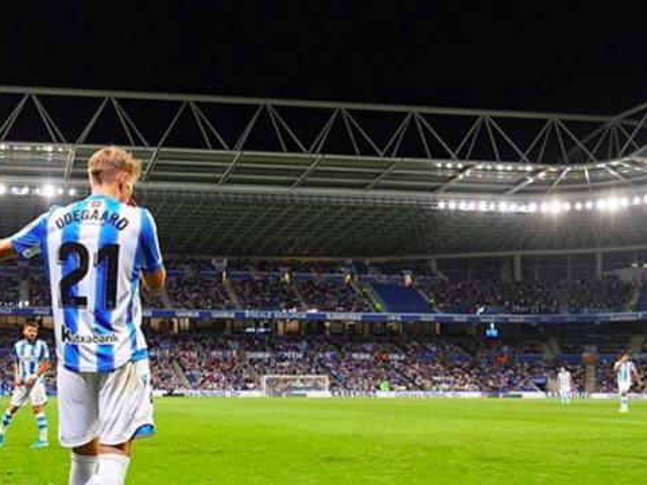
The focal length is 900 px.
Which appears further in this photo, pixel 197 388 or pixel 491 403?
pixel 197 388

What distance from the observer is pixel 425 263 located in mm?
77601

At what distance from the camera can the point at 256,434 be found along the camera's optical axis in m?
19.7

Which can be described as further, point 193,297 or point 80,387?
point 193,297

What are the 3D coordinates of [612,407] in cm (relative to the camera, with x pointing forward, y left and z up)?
(3729, -1176, -673)

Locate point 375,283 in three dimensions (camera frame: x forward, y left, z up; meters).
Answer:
(74.55, -4.26, -3.38)

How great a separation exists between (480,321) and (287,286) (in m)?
15.3

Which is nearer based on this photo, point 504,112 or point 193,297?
point 504,112

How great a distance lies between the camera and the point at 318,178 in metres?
50.3

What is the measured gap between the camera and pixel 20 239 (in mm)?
5075

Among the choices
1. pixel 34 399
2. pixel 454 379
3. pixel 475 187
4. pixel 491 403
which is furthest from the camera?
pixel 454 379

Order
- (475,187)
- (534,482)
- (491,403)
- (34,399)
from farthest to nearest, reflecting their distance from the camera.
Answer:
(475,187), (491,403), (34,399), (534,482)

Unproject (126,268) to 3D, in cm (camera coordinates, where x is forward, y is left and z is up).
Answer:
(493, 109, -14)

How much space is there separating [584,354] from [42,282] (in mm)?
41565

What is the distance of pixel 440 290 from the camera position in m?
73.9

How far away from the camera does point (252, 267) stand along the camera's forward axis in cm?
7401

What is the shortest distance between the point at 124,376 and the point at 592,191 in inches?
2105

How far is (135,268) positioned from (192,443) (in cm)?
1248

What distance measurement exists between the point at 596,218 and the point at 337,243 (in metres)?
19.1

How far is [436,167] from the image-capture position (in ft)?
161

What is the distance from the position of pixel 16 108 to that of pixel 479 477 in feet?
111

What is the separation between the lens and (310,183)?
5123 cm

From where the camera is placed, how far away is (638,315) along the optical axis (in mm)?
66348
